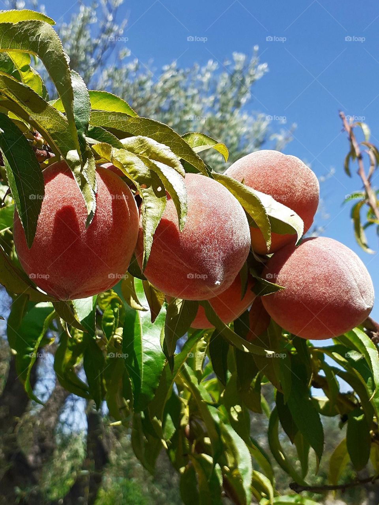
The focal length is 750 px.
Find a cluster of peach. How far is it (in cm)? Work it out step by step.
Location: (202, 249)
Edges: (16, 221), (369, 277)
Size in the image = sqrt((369 - 16)^2 + (277 - 221)^2) = 357 px
Actual size ≈ 18.4 cm
Distance from the camera = focal length * actual size / size in the image = 750 * 18.4 / 357 = 38.7 cm
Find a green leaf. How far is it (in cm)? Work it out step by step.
Location: (143, 351)
Edges: (138, 279), (145, 407)
Size in the image = sqrt((145 - 138)^2 + (407 - 279)^2) = 128 px
Actual size ≈ 9.4 cm
Distance from the camera = focal length * actual size / size in the image = 750 * 9.4 / 128 = 55.1 cm
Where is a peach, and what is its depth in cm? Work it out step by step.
Location: (75, 243)
Edges: (50, 294), (111, 171)
Size in the image = sqrt((111 - 50)^2 + (294 - 171)^2) = 137 px
Actual size ≈ 6.7 cm
Distance from the camera = focal length * actual size / size in the image = 750 * 6.7 / 137 = 36.7 cm
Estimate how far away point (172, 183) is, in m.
0.353
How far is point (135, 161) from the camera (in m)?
0.371
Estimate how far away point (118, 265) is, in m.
0.376
